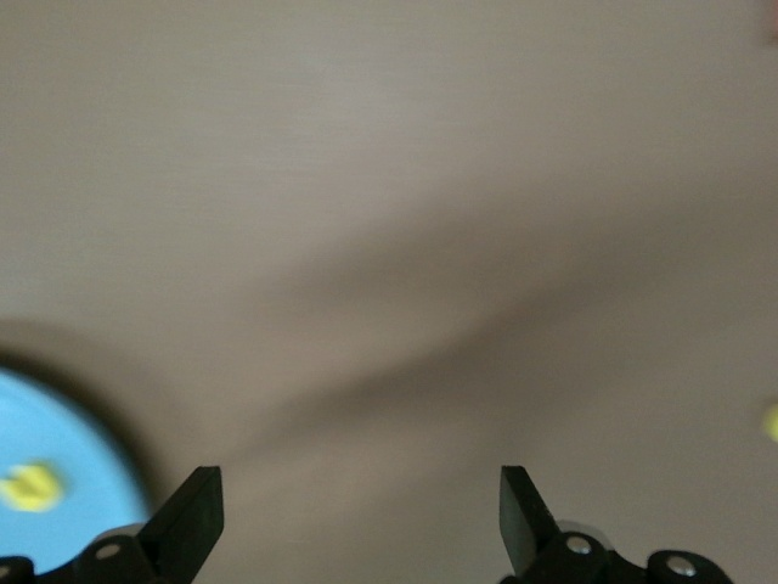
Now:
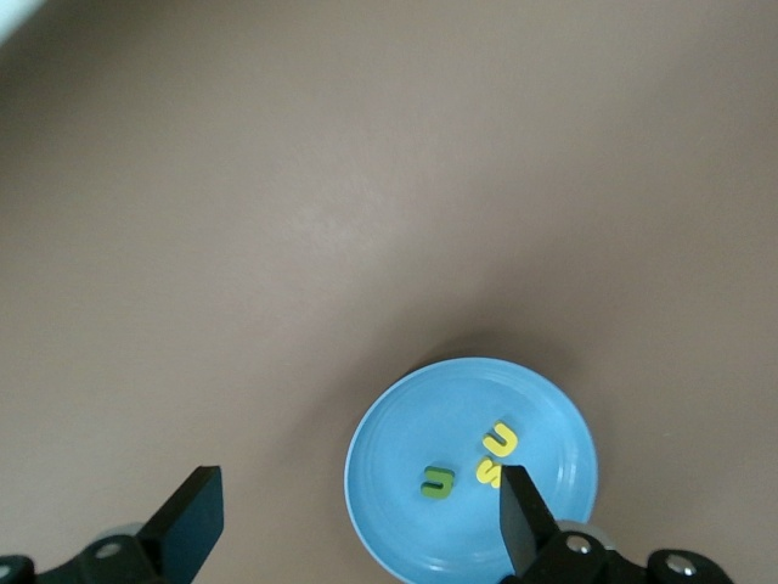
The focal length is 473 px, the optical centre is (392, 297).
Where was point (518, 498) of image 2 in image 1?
on the gripper
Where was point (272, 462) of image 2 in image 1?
out of view
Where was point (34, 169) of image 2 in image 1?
out of view
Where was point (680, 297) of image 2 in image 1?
[352, 357]
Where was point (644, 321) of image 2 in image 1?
[289, 377]
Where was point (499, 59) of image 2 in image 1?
out of view
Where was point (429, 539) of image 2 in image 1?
out of view
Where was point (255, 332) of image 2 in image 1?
out of view
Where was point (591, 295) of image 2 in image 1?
[212, 313]
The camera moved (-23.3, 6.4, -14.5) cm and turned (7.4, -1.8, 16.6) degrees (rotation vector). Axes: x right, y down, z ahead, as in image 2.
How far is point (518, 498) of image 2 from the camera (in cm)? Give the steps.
In image 1: it moves with the camera, so can't triangulate
Depth by eye ≈ 12.8 cm
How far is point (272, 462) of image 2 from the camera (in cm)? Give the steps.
In image 1: out of view, so can't triangulate
Depth by eye ≈ 38.7 cm
